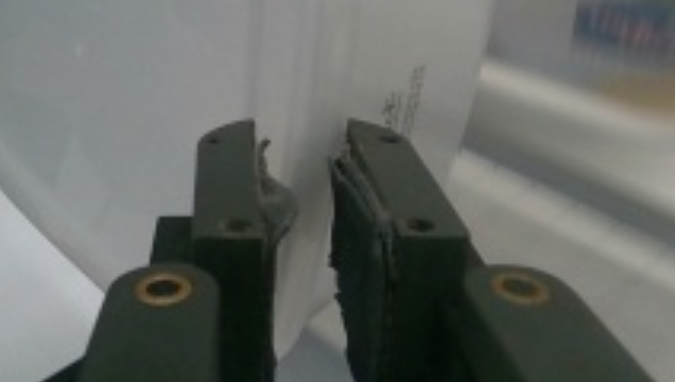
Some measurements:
Pixel <600, 138> — depth?
Answer:
19.2 centimetres.
Say which is more distant from the camera: pixel <574, 141> or pixel <514, 291>.
Answer:
Pixel <574, 141>.
How far are pixel <574, 141> and pixel <600, 138> from each other?
Answer:
0.6 centimetres.
Do you think pixel <616, 272> or pixel <49, 202> is closer to the camera?
Answer:
Pixel <49, 202>.
Compute the depth of pixel <361, 351> in camera coordinates.
Answer:
8.5 centimetres.
